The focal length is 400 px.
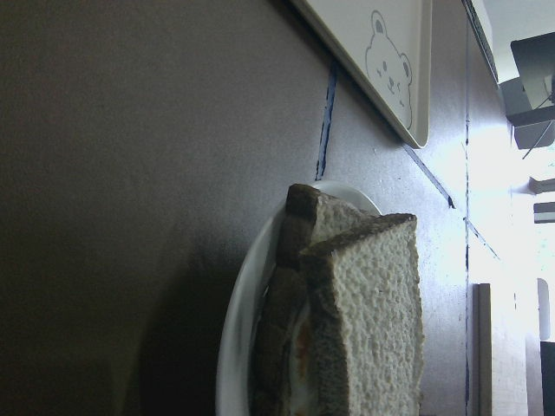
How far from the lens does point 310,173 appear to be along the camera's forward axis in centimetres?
27.4

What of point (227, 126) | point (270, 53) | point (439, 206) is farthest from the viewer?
point (439, 206)

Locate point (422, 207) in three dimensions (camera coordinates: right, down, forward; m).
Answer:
(0.161, -0.003, 0.449)

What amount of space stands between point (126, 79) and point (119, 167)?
38 mm

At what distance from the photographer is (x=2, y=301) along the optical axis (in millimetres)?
127

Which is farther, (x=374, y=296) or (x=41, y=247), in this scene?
(x=374, y=296)

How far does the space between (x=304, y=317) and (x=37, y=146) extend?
12.0 centimetres

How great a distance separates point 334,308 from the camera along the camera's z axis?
6.45 inches

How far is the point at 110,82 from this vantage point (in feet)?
0.535

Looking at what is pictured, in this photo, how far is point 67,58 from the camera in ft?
0.493

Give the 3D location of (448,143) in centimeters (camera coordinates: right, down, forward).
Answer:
(23.5, -9.2, 55.4)

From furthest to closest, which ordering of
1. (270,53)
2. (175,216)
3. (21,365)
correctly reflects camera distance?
(270,53) > (175,216) > (21,365)

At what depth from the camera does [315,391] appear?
16.6 cm

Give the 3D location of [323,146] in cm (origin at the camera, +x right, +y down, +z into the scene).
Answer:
(3.2, -4.6, 29.1)

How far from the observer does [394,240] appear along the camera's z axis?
214 mm

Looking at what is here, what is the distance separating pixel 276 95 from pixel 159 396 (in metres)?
0.178

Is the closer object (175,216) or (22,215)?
(22,215)

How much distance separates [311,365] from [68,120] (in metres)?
0.134

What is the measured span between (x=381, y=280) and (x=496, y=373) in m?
0.523

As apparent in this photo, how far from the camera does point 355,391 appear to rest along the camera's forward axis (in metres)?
0.169

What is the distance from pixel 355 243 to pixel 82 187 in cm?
11.4

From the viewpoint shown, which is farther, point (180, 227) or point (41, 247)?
point (180, 227)

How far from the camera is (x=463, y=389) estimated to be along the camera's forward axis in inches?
20.25
